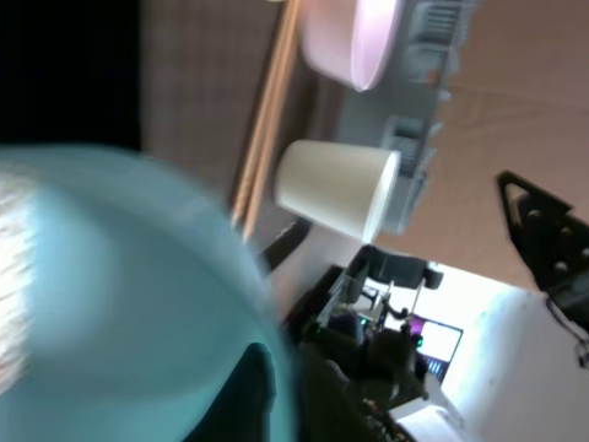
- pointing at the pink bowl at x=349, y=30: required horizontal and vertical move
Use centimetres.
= 4.8 right and 7.0 up
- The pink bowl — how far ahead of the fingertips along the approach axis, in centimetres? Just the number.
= 21.2
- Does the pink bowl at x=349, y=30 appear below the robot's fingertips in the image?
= no
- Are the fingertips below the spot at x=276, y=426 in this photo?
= no
